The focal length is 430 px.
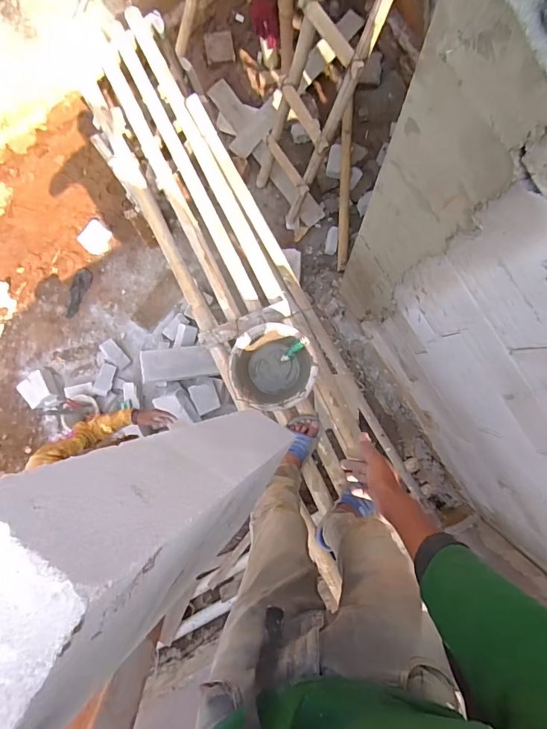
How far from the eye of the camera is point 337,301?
99.27 inches

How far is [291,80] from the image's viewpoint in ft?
6.808

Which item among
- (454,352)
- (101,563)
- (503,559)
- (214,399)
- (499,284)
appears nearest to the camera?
(101,563)

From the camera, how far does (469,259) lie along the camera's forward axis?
0.871m

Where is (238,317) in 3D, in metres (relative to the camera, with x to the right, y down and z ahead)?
(-0.111, -0.152, 1.389)

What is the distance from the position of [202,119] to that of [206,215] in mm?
318

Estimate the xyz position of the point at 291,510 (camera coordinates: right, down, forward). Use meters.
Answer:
(0.034, 0.287, 0.851)

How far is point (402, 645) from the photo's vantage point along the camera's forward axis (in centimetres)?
55.3

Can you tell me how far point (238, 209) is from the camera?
4.862 feet

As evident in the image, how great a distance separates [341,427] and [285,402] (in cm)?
23.1

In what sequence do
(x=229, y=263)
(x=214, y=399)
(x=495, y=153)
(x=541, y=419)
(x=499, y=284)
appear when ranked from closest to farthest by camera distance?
(x=495, y=153) < (x=499, y=284) < (x=541, y=419) < (x=229, y=263) < (x=214, y=399)

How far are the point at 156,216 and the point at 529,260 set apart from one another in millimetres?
1125

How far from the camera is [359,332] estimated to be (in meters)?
2.536

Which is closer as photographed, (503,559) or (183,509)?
(183,509)

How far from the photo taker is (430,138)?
753 millimetres

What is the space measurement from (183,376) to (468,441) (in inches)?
65.85

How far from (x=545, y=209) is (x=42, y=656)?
0.719 meters

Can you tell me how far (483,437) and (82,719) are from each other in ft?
6.454

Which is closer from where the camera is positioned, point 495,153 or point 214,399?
point 495,153

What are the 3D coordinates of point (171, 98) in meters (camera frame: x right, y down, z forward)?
(-0.336, -0.880, 1.431)

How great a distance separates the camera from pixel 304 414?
137.9cm

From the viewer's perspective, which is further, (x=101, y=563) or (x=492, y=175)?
(x=492, y=175)

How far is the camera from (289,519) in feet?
2.766
